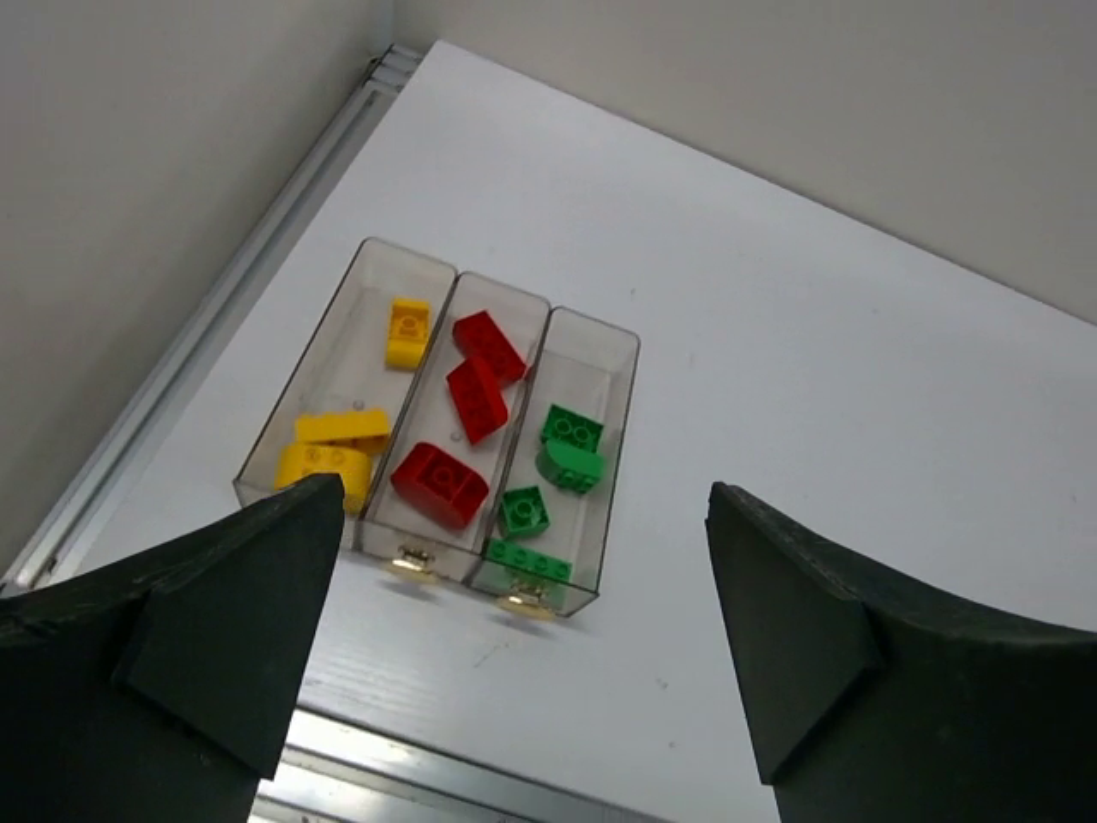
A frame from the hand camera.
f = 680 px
Q1. Tell me whether the yellow brick at column 302, row 458 is left or right of the green lego at column 523, row 515 in the image.
A1. left

Q2. For grasp planning: is the width of the red lego at column 439, row 487 less than 100 millimetres?
A2. yes

Q3. If the yellow brick at column 302, row 458 had to go to where the red lego at column 439, row 487 is, what would the move be in the camera's left/right, up/down and forward/back directions?
A3. 89 millimetres right, 21 millimetres down, 16 millimetres forward

